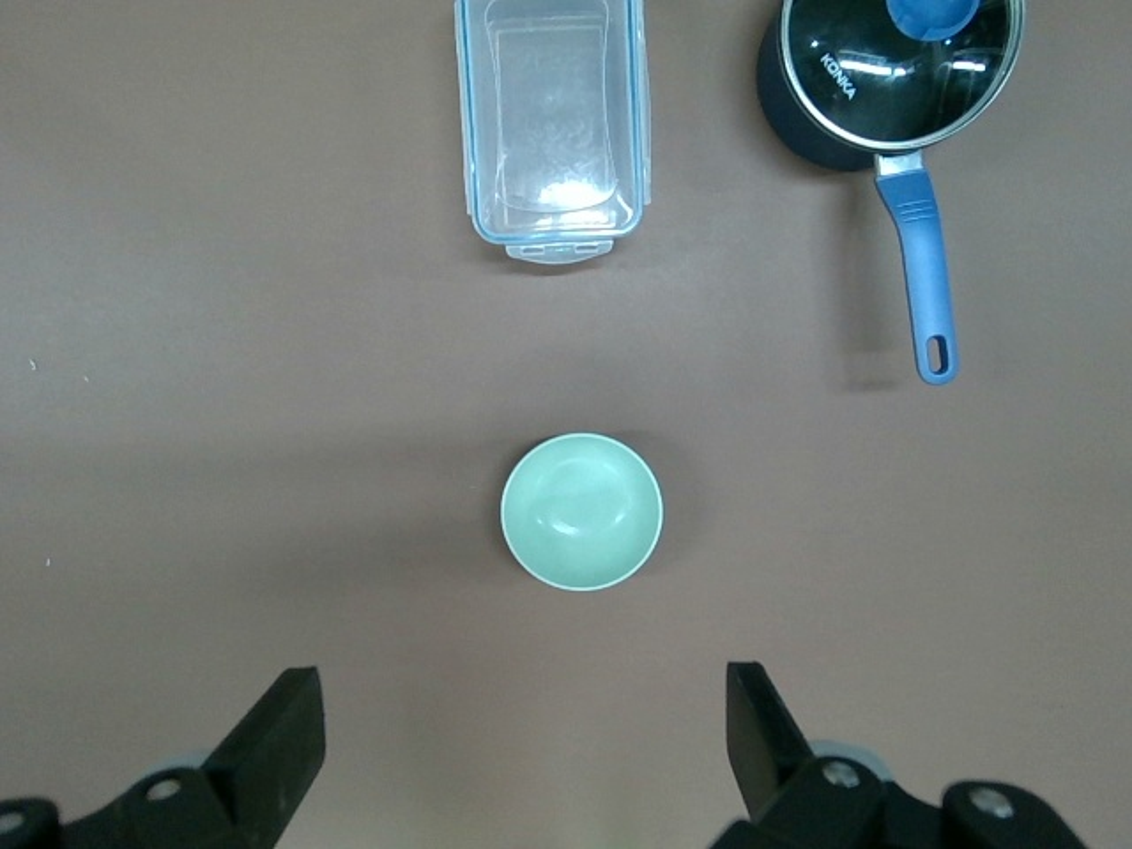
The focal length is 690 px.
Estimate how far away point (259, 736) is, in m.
0.119
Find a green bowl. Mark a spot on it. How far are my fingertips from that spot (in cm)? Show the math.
Where the fingertips would meet: pixel (525, 676), depth ≈ 16.4 cm
Green bowl: pixel (584, 508), depth ≈ 61.5 cm
Forward = object depth − fingertip depth = 61.5 − 16.4 = 45.1 cm
Right of the fingertips ≈ 2.4 cm
Down from the fingertips ≈ 1.3 cm
Total distance = √(forward² + right² + down²) = √(45.1² + 2.4² + 1.3²) = 45.2 cm
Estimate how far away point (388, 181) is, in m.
0.586
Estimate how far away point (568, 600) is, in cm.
63.7
